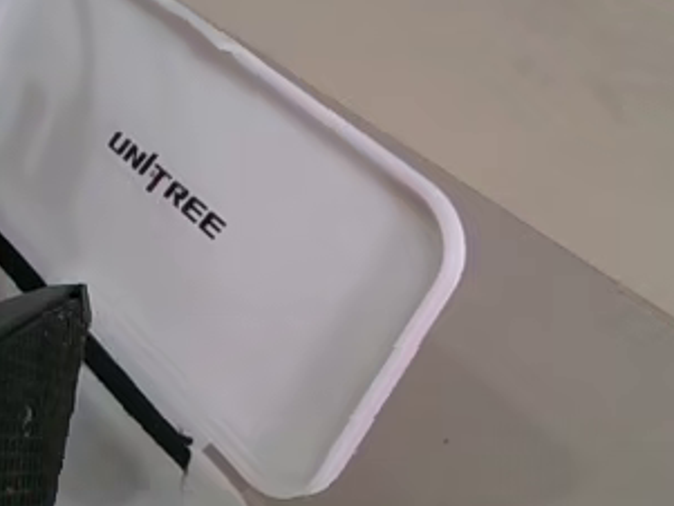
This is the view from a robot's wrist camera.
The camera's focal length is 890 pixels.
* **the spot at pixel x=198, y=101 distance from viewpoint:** 9 inches
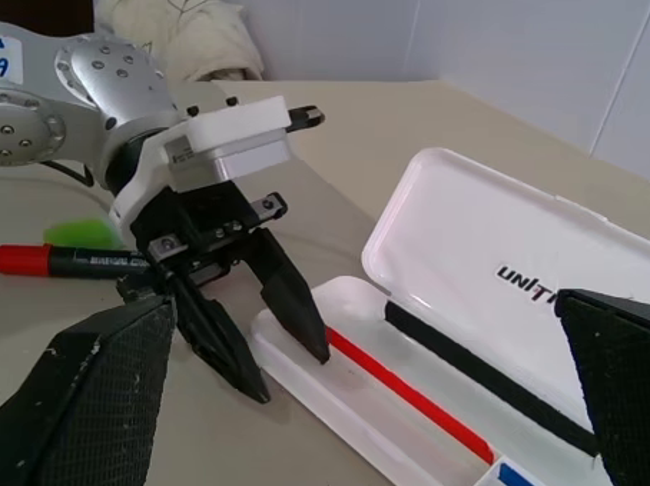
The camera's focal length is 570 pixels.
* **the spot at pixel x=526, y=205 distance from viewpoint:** 12 inches
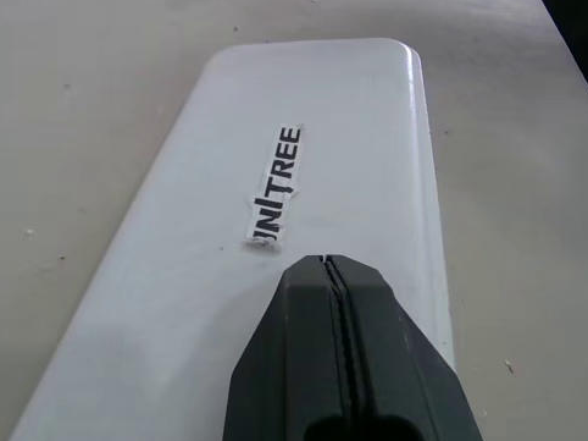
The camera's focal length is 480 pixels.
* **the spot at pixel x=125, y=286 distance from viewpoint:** 4 inches
